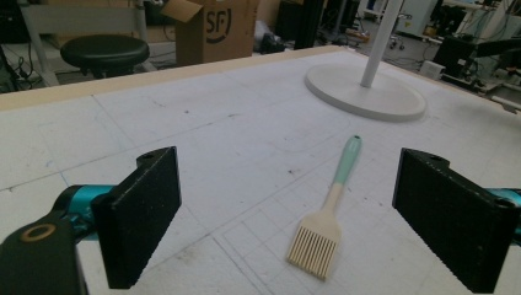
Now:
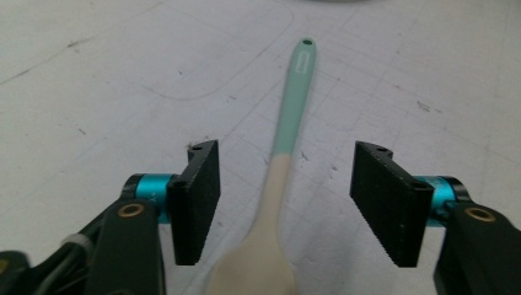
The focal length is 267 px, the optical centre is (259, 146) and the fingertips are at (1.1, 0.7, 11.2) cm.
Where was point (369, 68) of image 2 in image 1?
[393, 157]
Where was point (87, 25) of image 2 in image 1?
[237, 107]
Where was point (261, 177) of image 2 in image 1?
[326, 192]
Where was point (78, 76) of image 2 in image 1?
[234, 130]
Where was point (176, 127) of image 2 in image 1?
[283, 162]
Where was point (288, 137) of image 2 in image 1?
[342, 176]
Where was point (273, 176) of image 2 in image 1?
[333, 192]
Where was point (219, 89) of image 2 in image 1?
[305, 150]
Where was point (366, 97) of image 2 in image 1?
[389, 171]
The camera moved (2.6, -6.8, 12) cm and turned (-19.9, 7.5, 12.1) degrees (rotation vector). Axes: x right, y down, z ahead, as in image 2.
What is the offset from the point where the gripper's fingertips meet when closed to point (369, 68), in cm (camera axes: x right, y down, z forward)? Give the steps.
Same point in image 1: (393, 157)
Lens distortion: small
With the camera's turn undone = (393, 157) rotated by (19.9, -7.5, -12.1) degrees = (348, 39)
Parallax in y = 39 - 68 = -29 px
Pixels from centre = 39 - 146 = -107 px
Depth = (focal length · move down - pixels from centre · move ahead) / parallax = (267 · (-6.8) - (-107) · 12) / (-29) = (-1815.6 - (-1284)) / (-29) = -531.6 / (-29) = 18.3 cm
Right of the camera = (x - centre x) · depth / focal length = (369 - 259) · 18.3 / 267 = 7.5 cm
Down from the camera = (y - centre y) · depth / focal length = (68 - 146) · 18.3 / 267 = -5.3 cm
From the fingertips = (right, down, depth) - fingertips = (7.5, -5.3, 18.3) - (1.1, 0.7, 11.2) = (6.4, -6.0, 7.1) cm
Between the fingers? no
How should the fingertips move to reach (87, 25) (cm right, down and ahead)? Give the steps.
Same point in image 1: (237, 107)
Lens distortion: small
With the camera's turn undone = (237, 107) rotated by (19.9, -7.5, -12.1) degrees = (177, 12)
Parallax in x = 177 - 87 = 90 px
Pixels from centre = 177 - 259 = -82 px
Depth = (focal length · move right - pixels from centre · move ahead) / parallax = (267 · 2.6 - (-82) · 12) / 90 = (694.2 - (-984)) / 90 = 1678.2 / 90 = 18.6 cm
Right of the camera ≈ -12.1 cm
Down from the camera ≈ -8.6 cm
From the fingertips = (right, down, depth) - fingertips = (-12.1, -8.6, 18.6) - (1.1, 0.7, 11.2) = (-13.2, -9.3, 7.4) cm
Between the fingers? no
